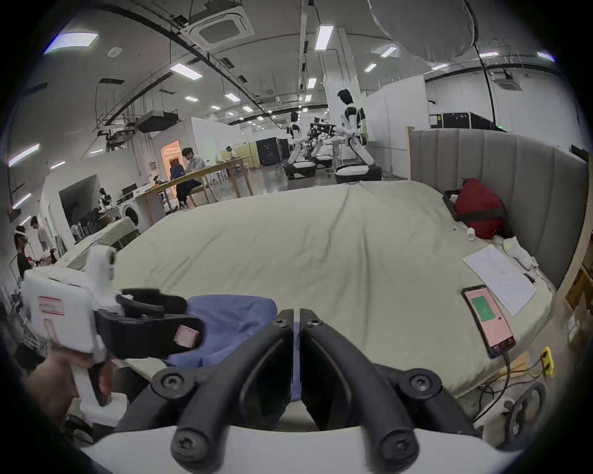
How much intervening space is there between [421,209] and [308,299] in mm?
578

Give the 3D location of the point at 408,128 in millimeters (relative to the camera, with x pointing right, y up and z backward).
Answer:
(739, 719, -860)

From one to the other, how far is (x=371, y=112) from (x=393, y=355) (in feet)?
13.392

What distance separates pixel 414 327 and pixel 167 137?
346.57 inches

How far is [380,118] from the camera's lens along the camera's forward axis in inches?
102.87

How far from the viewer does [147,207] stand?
205.2cm

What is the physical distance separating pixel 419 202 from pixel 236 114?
8.944 meters

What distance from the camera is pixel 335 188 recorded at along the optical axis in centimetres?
102.3

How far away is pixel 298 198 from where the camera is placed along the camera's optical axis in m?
0.941

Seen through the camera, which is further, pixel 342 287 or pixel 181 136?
pixel 181 136

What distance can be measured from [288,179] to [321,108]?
5388 mm

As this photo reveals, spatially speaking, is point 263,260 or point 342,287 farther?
point 263,260

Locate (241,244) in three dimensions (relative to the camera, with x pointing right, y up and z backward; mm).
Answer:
(-185, -25, -565)

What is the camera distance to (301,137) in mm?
3344

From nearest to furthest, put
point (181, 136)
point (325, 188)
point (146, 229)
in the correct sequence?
1. point (325, 188)
2. point (146, 229)
3. point (181, 136)

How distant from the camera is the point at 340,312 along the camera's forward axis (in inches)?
11.35

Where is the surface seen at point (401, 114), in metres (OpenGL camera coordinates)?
(1.697, 1.984, -2.026)

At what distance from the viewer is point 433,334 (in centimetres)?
19.7

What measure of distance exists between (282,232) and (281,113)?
842.1cm

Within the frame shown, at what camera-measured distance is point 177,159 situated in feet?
20.024

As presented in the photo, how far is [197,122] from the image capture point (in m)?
5.429

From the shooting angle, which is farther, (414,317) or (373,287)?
(373,287)

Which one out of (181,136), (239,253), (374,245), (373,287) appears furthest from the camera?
(181,136)
